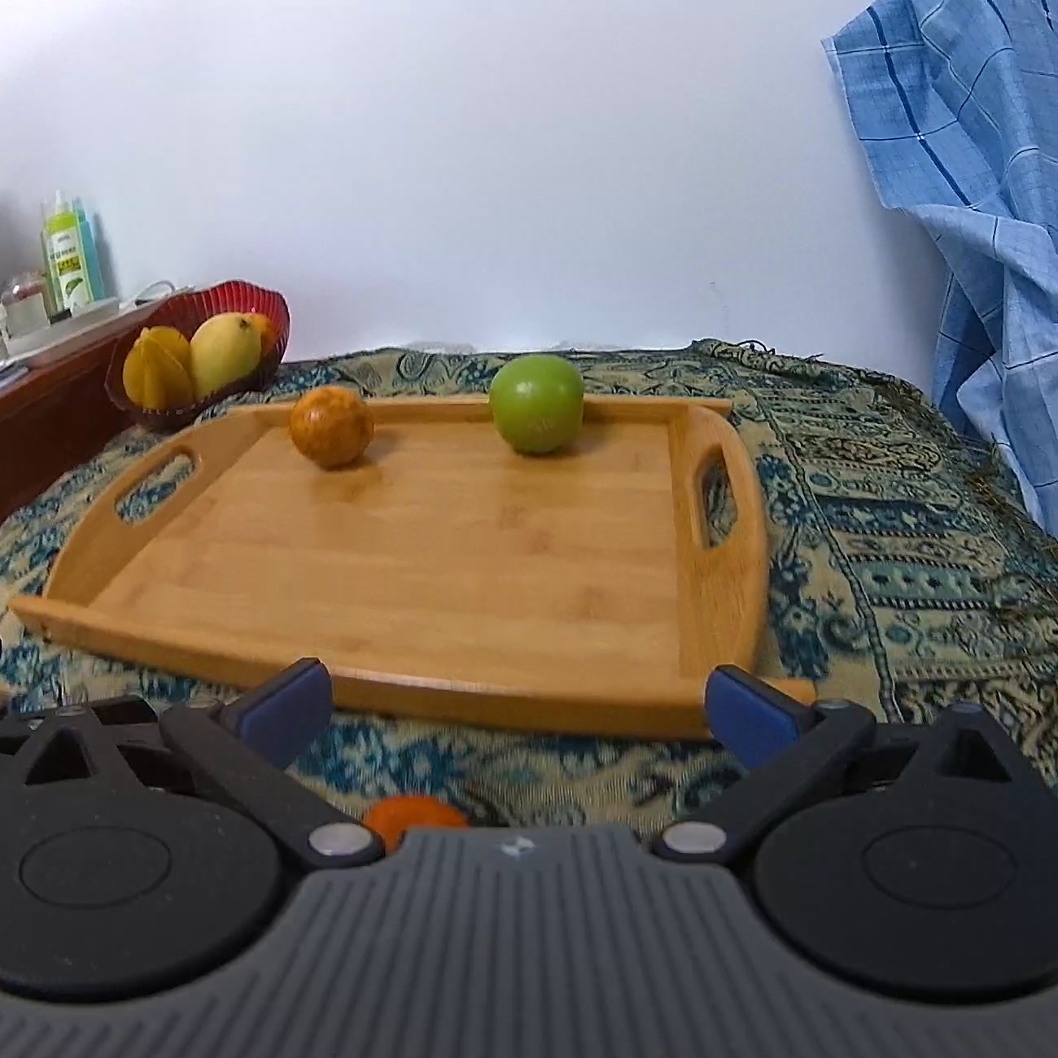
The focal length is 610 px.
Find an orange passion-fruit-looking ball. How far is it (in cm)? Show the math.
Pixel: (331, 426)
Edge pixels: (299, 452), (363, 400)
Apparent span = √((363 - 299)² + (452 - 400)²) = 82 px
Actual span ≈ 5.1 cm
Depth = focal length · actual span / apparent span = 610 · 5.1 / 82 = 37.9 cm
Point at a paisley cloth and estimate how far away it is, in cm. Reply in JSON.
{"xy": [934, 530], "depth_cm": 28.9}
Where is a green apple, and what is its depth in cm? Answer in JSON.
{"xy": [535, 404], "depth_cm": 33.8}
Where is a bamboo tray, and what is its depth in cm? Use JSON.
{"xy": [445, 570], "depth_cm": 27.6}
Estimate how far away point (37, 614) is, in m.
0.238
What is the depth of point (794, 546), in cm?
28.1
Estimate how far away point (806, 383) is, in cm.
50.7
